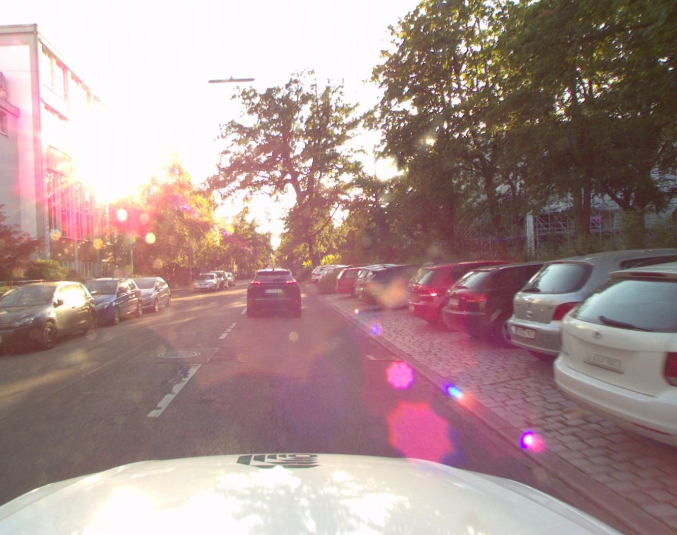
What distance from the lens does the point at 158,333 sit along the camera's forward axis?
11.5 m

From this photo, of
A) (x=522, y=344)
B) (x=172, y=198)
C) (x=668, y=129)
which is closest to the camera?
(x=522, y=344)

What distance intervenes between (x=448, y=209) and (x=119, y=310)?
623 inches

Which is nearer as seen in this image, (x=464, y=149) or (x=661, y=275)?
(x=661, y=275)

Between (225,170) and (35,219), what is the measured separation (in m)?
17.6

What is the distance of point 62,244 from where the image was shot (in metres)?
32.3

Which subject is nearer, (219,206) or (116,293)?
(116,293)

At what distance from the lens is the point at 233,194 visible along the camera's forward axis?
42543 millimetres

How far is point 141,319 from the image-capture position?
51.3ft

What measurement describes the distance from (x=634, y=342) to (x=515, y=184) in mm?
16510

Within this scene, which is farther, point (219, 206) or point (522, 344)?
point (219, 206)

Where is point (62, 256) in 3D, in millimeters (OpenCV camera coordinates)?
(-19387, -748, 32171)

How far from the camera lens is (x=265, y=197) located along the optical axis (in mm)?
47833

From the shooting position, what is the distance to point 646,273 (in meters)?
4.15

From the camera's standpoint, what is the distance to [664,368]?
373 cm

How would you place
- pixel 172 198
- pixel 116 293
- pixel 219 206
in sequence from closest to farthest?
pixel 116 293, pixel 172 198, pixel 219 206

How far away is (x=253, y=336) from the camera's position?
11.0 m

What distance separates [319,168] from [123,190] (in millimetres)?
16558

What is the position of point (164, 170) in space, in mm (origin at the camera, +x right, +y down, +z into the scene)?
(-14537, -7910, 39173)

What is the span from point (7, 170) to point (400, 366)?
100.0ft

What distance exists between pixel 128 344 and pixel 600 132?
13128 mm

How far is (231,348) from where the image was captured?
358 inches

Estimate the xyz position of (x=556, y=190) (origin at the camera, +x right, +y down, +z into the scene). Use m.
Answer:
(6.72, -2.40, 16.65)
